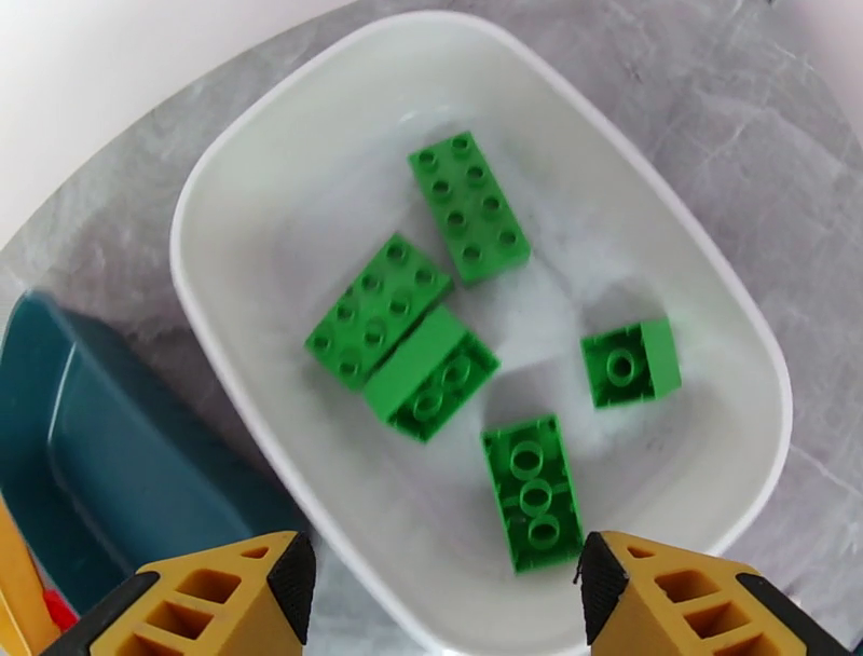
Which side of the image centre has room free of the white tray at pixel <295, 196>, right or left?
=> right
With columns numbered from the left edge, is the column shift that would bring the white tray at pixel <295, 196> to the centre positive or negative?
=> positive
